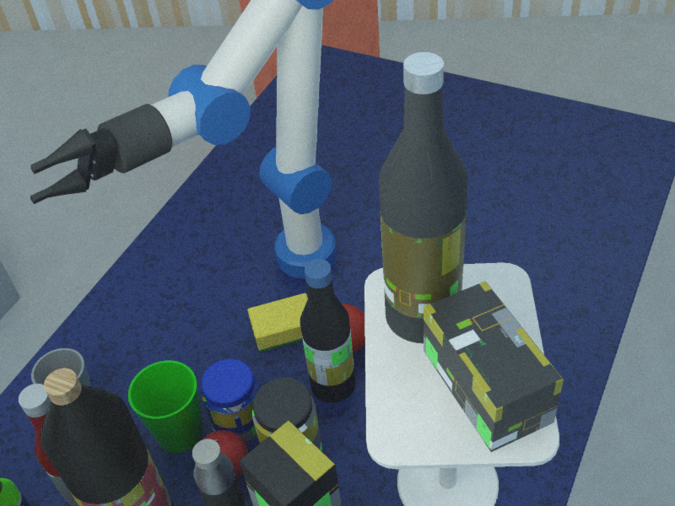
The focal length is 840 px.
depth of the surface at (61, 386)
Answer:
I'd say 769 mm.
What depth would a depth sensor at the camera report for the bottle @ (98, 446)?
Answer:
Roughly 800 mm from the viewpoint.
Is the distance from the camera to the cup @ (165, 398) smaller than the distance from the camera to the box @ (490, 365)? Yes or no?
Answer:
no
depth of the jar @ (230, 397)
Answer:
About 1003 mm.
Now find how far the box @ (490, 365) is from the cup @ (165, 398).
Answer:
It's about 507 mm.
